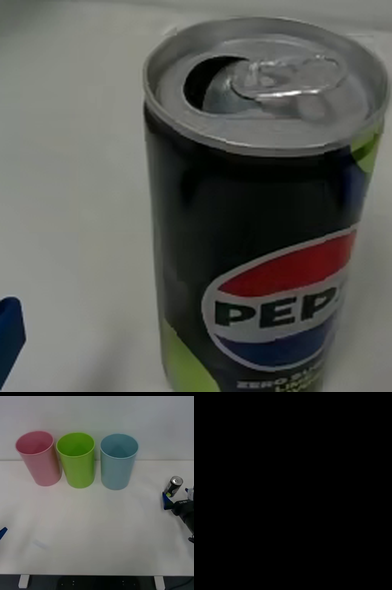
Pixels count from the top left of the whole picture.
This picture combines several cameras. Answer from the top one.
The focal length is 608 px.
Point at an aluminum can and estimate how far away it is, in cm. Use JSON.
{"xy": [265, 217], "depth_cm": 11.9}
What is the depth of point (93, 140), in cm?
27.3
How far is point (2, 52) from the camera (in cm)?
33.1
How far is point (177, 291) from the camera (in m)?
0.144
